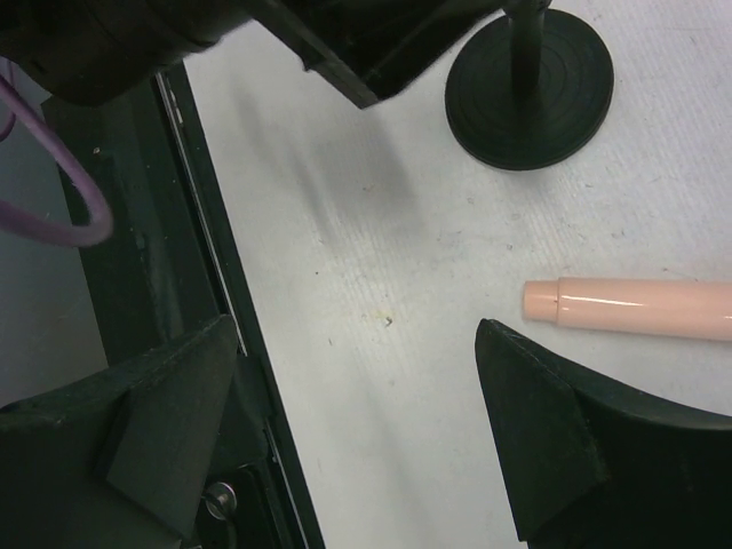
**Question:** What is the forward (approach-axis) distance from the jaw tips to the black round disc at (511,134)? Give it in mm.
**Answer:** Approximately 186 mm.

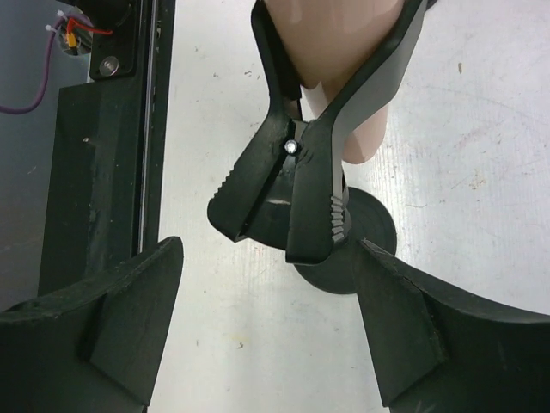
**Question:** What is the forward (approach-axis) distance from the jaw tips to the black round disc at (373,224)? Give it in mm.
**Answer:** Approximately 120 mm.

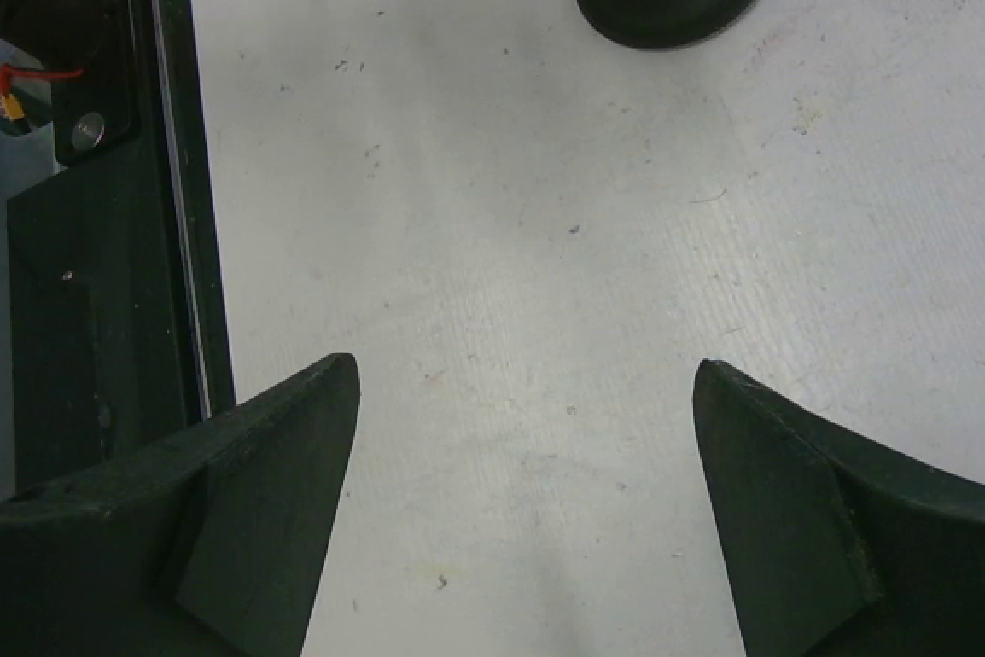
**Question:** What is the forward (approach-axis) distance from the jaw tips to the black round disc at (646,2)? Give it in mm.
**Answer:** Approximately 271 mm.

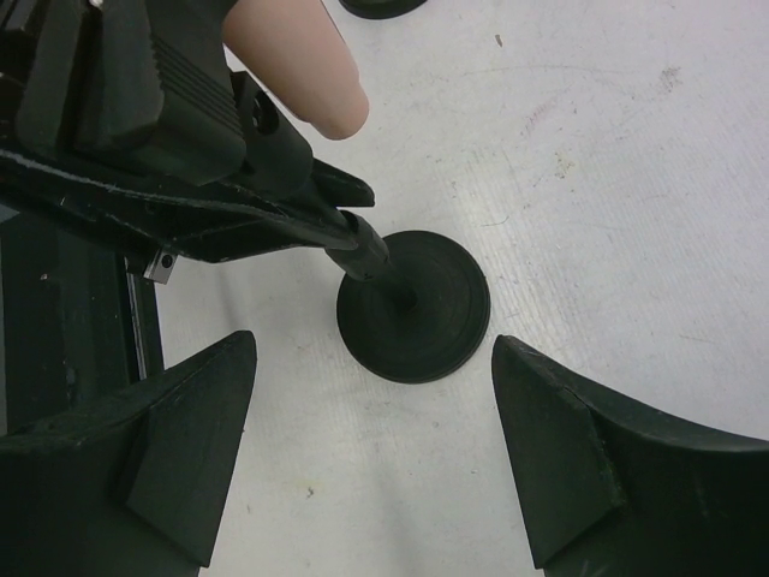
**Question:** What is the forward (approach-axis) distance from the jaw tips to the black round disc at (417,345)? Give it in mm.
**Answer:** Approximately 98 mm.

